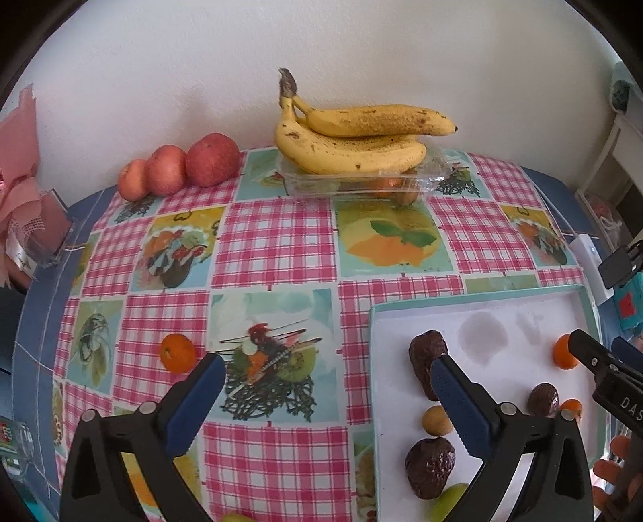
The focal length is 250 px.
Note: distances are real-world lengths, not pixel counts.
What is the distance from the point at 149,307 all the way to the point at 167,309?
2.8 cm

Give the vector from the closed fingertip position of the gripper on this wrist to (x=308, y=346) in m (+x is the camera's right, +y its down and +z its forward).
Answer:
(-0.015, 0.019, 0.073)

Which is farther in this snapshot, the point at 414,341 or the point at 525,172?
the point at 525,172

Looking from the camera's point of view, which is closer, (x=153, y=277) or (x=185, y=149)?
(x=153, y=277)

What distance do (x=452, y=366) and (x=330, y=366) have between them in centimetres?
12.3

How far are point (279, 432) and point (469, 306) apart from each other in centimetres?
19.8

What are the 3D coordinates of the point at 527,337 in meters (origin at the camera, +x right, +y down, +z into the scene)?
(0.210, 0.057, 0.189)

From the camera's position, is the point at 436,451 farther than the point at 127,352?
No

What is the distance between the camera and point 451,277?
0.221 metres

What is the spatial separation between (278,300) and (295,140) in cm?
15.6

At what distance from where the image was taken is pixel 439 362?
9.5 centimetres

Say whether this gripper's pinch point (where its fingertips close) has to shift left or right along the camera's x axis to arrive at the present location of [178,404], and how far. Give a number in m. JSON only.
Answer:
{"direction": "left", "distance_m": 0.050}

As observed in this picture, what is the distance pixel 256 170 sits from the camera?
0.321m

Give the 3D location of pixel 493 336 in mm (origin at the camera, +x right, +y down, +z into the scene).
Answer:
(161, 51, 193)

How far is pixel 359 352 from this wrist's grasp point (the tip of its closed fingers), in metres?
0.079

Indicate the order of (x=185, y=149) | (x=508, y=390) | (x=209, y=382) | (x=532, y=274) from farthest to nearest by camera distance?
(x=185, y=149) > (x=532, y=274) > (x=508, y=390) > (x=209, y=382)

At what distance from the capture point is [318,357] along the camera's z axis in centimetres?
19.9

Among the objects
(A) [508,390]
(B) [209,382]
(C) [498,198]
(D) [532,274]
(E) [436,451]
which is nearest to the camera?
(B) [209,382]

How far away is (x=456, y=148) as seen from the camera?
342 mm

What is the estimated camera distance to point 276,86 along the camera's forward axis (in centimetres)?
26.5

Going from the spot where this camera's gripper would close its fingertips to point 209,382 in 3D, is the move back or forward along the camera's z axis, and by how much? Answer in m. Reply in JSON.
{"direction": "back", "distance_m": 0.043}

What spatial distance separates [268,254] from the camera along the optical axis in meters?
0.241

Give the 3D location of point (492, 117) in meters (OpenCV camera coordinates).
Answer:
(0.284, -0.282, 0.278)

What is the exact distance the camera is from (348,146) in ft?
0.772

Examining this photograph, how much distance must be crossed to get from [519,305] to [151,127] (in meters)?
0.585

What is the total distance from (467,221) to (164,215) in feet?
1.320

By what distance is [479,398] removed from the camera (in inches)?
2.67
